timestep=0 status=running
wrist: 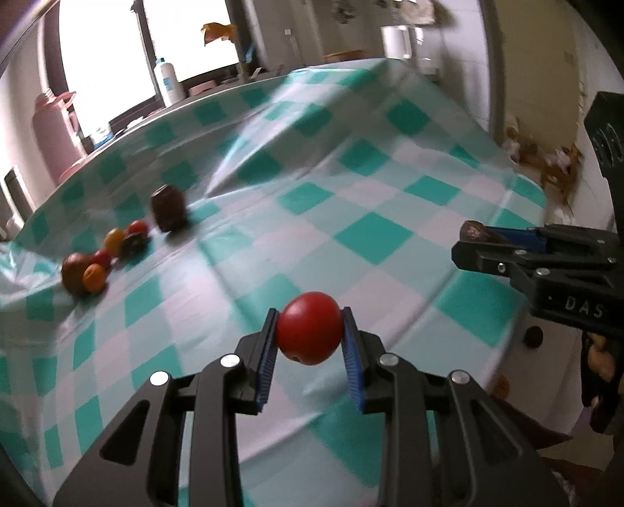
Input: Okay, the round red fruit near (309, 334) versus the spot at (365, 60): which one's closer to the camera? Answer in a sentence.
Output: The round red fruit near (309, 334) is nearer.
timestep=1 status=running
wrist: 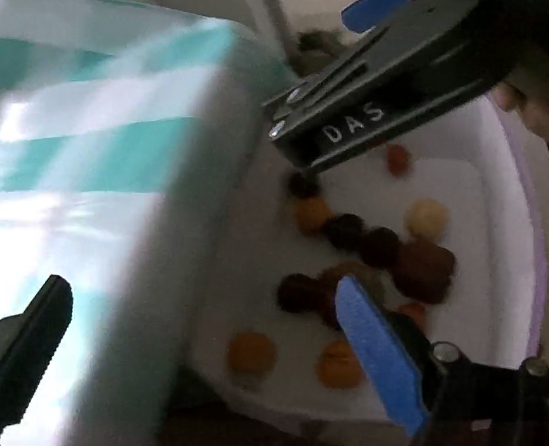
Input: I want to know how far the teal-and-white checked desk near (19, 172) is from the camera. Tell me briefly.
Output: 21.8 centimeters, roughly.
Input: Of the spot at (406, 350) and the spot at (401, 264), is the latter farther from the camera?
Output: Yes.
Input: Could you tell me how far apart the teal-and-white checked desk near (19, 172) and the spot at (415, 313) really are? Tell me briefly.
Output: About 34.5 centimeters apart.
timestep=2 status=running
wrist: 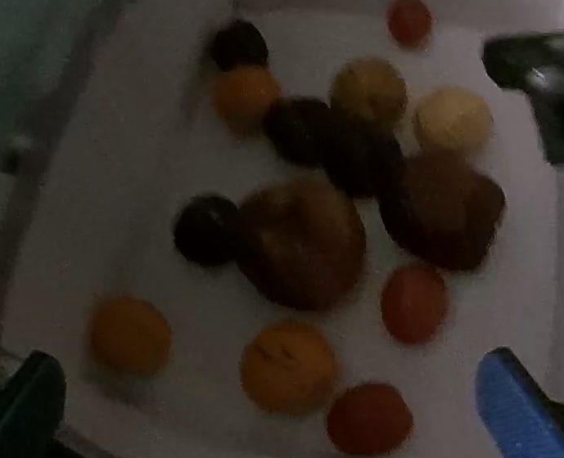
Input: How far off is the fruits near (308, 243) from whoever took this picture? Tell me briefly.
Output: Approximately 22.7 centimeters.
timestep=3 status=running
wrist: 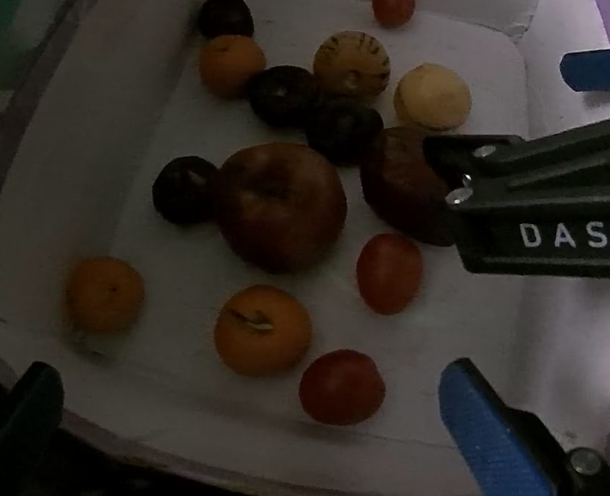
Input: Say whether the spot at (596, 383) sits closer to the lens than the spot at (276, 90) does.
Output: Yes.
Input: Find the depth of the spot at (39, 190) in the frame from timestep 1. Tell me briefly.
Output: About 19.4 centimeters.
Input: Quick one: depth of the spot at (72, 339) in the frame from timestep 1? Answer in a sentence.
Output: The depth is 12.5 centimeters.
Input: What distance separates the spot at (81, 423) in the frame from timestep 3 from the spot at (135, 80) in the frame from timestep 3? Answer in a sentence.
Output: I'd say 19.4 centimeters.
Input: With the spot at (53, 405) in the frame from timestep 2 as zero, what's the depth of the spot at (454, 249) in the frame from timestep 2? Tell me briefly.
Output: Something like 13.6 centimeters.
